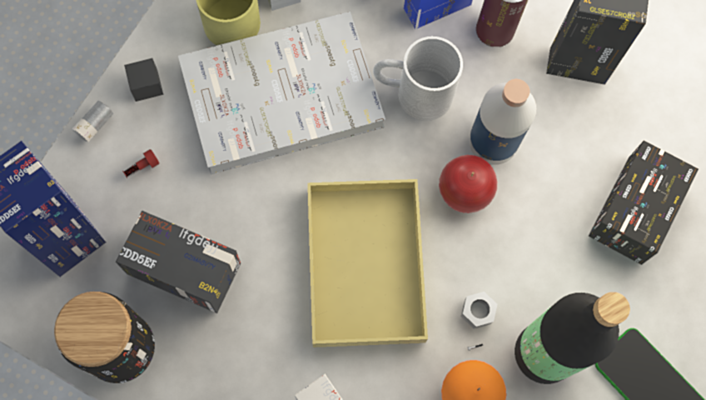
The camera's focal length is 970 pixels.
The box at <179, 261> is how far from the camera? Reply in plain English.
Approximately 1142 mm.
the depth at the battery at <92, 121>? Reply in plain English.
It's 1237 mm away.
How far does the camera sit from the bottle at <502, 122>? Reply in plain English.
1141 mm, roughly.
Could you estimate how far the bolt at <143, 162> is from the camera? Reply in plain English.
The depth is 1231 mm.
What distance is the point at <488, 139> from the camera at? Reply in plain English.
Roughly 1189 mm.
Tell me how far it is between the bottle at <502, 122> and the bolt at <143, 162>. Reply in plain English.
About 454 mm apart.
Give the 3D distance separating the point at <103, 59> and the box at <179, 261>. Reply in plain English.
It comes to 1020 mm.
